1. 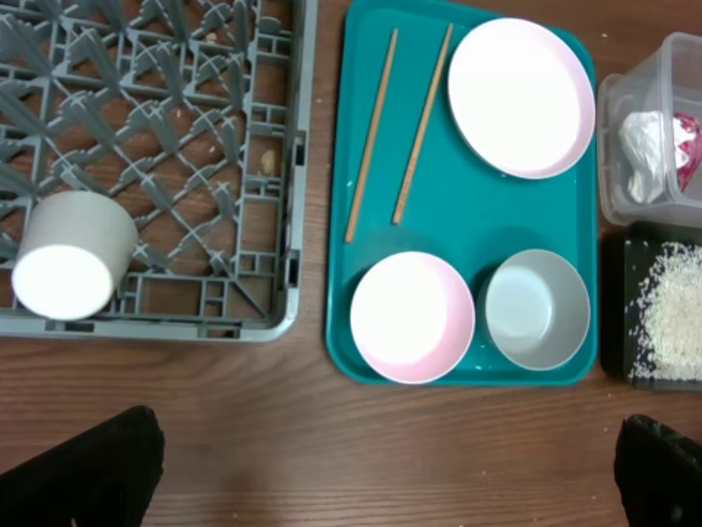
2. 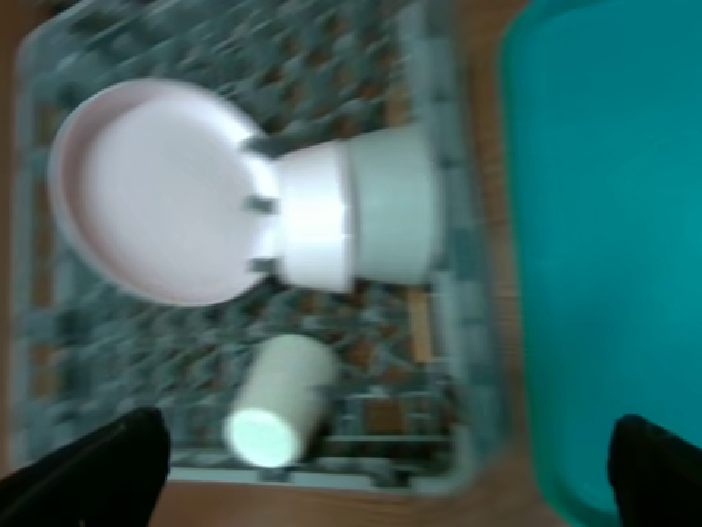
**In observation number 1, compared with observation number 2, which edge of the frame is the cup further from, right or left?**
right

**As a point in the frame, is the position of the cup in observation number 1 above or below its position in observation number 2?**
above

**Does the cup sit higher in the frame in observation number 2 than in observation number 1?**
no

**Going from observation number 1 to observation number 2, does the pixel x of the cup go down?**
no

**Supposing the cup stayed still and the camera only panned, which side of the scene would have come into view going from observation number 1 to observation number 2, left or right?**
left

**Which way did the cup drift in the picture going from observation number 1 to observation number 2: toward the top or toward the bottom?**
toward the bottom

